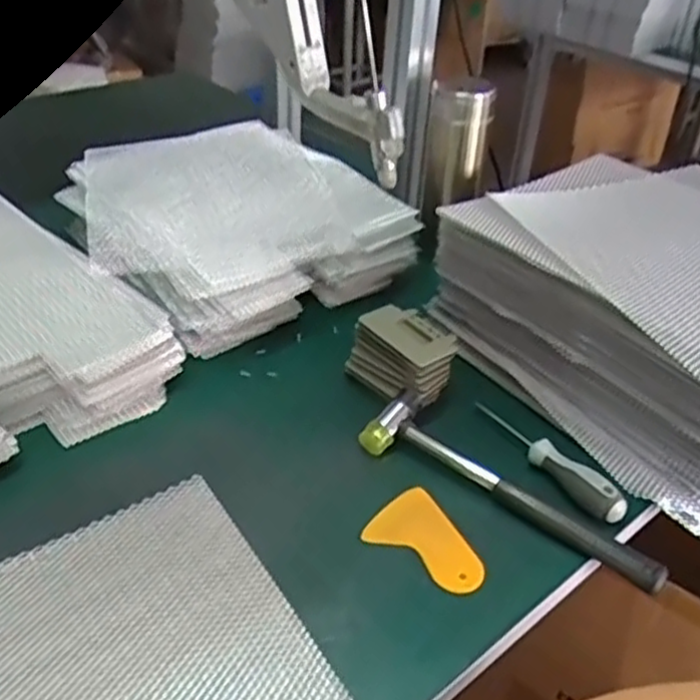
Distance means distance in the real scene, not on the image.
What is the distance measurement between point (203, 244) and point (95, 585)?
0.321 metres

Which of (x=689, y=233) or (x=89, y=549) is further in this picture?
(x=689, y=233)

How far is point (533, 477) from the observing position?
595 mm

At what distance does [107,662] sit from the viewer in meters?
0.458

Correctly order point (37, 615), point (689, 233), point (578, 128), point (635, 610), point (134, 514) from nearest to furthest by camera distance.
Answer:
point (37, 615)
point (134, 514)
point (635, 610)
point (689, 233)
point (578, 128)

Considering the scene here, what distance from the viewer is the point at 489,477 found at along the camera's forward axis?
576 mm

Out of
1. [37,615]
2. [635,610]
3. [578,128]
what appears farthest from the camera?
[578,128]

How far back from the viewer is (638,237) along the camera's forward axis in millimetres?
790

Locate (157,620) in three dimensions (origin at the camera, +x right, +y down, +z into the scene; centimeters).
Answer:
(-12.5, 17.6, 48.2)

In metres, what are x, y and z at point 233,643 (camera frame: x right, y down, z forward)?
(-0.074, 0.185, 0.468)

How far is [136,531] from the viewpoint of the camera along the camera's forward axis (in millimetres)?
536

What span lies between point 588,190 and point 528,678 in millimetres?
484

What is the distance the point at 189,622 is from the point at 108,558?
3.23 inches

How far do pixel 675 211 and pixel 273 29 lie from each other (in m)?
0.521

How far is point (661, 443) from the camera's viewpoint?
580 mm

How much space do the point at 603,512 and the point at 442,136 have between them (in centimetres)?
44.6

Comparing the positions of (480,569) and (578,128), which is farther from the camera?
(578,128)

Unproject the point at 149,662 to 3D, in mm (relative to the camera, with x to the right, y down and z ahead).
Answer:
(-124, 193, 458)

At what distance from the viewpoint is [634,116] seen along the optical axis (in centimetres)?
264.5

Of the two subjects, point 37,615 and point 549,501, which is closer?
point 37,615

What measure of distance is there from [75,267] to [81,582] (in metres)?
0.294

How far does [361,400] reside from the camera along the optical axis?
2.240ft

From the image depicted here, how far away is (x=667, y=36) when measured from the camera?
1589mm
